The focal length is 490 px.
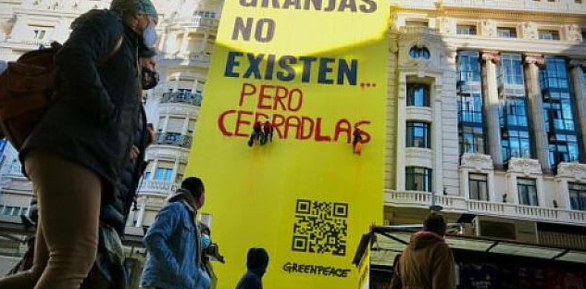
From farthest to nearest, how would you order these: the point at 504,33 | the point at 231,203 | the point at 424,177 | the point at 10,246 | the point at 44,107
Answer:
1. the point at 504,33
2. the point at 424,177
3. the point at 231,203
4. the point at 10,246
5. the point at 44,107

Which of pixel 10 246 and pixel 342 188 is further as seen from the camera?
pixel 342 188

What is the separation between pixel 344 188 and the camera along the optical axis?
14080 millimetres

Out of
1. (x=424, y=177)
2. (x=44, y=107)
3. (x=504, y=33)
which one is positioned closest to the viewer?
(x=44, y=107)

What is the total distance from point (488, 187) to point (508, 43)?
6456 millimetres

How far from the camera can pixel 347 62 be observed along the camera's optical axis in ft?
51.3

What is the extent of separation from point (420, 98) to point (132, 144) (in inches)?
737

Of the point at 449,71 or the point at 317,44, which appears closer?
the point at 317,44

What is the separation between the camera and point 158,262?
103 inches

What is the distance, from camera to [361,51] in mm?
15750

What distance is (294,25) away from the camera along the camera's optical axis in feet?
53.2

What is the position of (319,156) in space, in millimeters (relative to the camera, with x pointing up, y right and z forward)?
(-341, 789, 14502)

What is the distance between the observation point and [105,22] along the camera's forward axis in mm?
1693

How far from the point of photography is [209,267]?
460 centimetres

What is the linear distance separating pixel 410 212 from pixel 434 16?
912cm

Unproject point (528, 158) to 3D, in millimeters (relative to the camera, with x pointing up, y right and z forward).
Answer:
(-513, 8480, 18005)

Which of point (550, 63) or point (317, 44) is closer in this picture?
point (317, 44)

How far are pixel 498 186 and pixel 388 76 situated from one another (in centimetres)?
591

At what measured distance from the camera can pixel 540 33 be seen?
20.9 metres

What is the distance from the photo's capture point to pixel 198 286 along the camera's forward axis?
324cm

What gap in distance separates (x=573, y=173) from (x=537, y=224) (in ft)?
22.3

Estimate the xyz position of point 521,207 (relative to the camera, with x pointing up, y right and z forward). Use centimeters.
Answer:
(-213, 781, 1708)

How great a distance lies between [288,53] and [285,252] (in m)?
6.49
